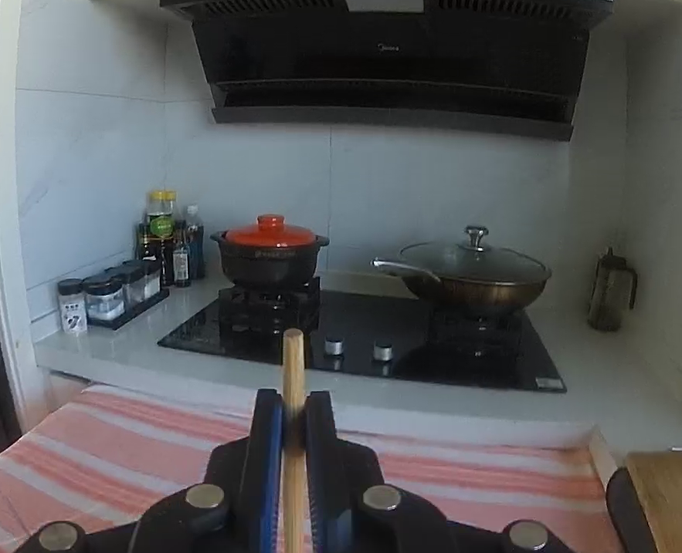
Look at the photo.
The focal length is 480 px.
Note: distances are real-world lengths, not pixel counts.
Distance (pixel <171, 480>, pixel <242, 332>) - 39.6 centimetres
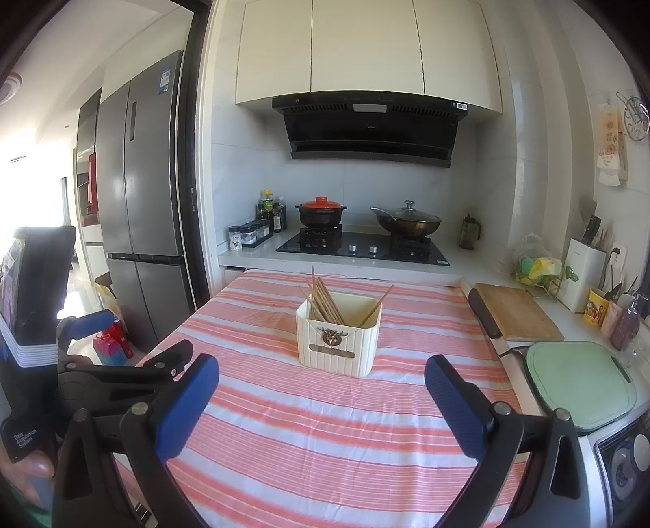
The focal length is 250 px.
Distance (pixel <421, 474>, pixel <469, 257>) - 105.9 centimetres
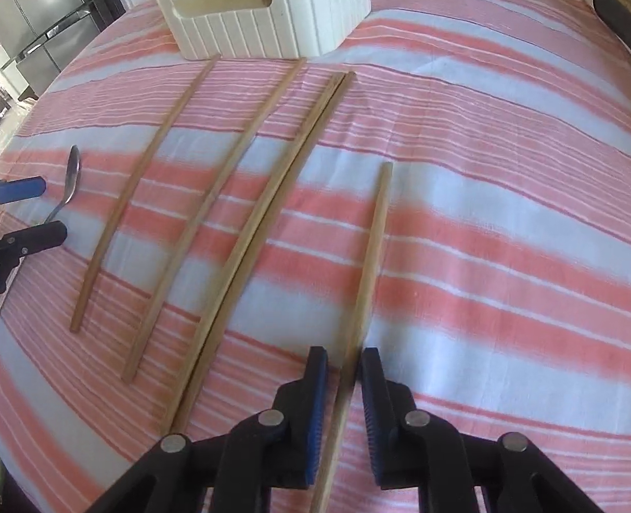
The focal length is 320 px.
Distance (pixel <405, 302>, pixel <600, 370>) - 10.5 centimetres
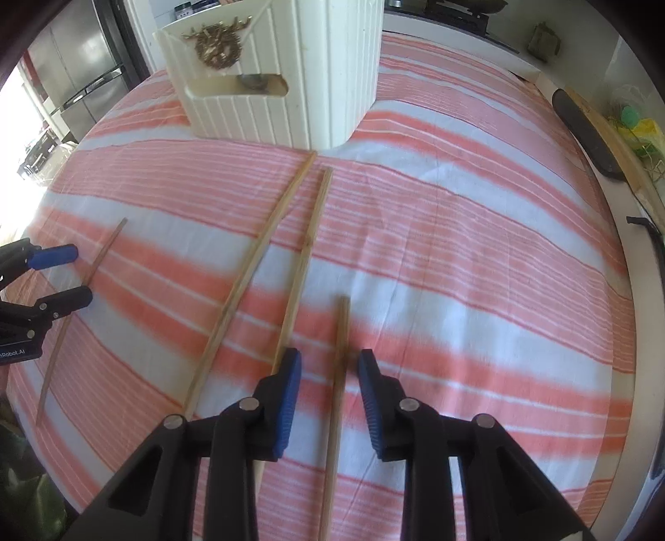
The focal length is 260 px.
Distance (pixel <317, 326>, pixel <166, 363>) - 9.2 centimetres
